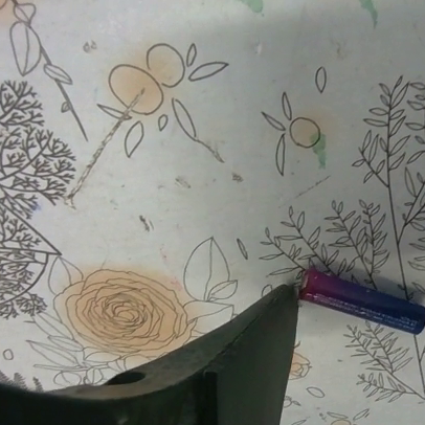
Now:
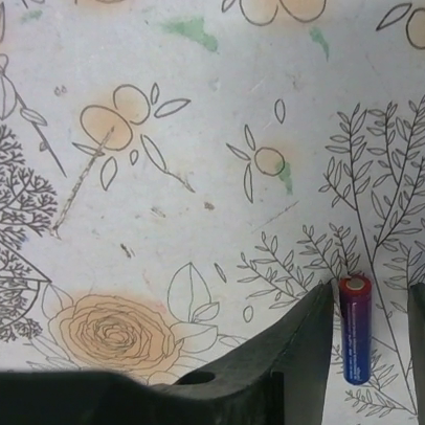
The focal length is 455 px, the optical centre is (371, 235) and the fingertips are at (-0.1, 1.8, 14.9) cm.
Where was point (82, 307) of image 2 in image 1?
[91, 282]
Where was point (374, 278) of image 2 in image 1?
[398, 258]
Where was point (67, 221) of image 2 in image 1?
[84, 189]
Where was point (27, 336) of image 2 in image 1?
[30, 313]
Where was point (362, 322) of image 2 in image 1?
[381, 304]
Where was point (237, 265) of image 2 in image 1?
[260, 241]
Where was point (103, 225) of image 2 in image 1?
[122, 195]
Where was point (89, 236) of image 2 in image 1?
[107, 206]
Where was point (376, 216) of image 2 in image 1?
[407, 193]
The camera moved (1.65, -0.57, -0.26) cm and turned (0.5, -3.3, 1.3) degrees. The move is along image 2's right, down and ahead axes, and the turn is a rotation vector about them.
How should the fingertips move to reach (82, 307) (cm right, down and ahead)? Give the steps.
In image 1: (91, 282)
Lens distortion: small
With the camera's turn undone = (91, 282) rotated by (-0.5, 3.3, -1.3) degrees = (127, 290)
Parallax in x = 127 - 82 = 45 px
Pixels from centre = 127 - 371 = -244 px
Depth = (focal length × move right - pixels from centre × move ahead) / parallax = (455 × 1.65 - (-244) × (-0.26)) / 45 = (750.75 - 63.44) / 45 = 687.31 / 45 = 15.3 cm
Right of the camera ≈ -9.9 cm
Down from the camera ≈ 2.4 cm
From the fingertips = (right, down, depth) - fingertips = (-9.9, 2.4, 15.3) - (-0.1, 1.8, 14.9) = (-9.8, 0.6, 0.4) cm
Between the fingers? no
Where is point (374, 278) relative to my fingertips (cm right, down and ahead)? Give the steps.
In image 1: (398, 258)
Lens distortion: small
With the camera's turn undone = (398, 258) rotated by (-0.5, 3.3, -1.3) degrees = (425, 261)
Parallax in x = 425 - 374 = 51 px
Pixels from centre = 425 - 371 = 54 px
Depth = (focal length × move right - pixels from centre × move ahead) / parallax = (455 × 1.65 - 54 × (-0.26)) / 51 = (750.75 - (-14.04)) / 51 = 764.79 / 51 = 15.0 cm
Right of the camera = (x - centre x) × depth / focal length = (374 - 371) × 15.0 / 455 = 0.1 cm
Down from the camera = (y - centre y) × depth / focal length = (278 - 235) × 15.0 / 455 = 1.4 cm
From the fingertips = (right, down, depth) - fingertips = (0.1, 1.4, 15.0) - (-0.1, 1.8, 14.9) = (0.2, -0.4, 0.1) cm
Between the fingers? yes
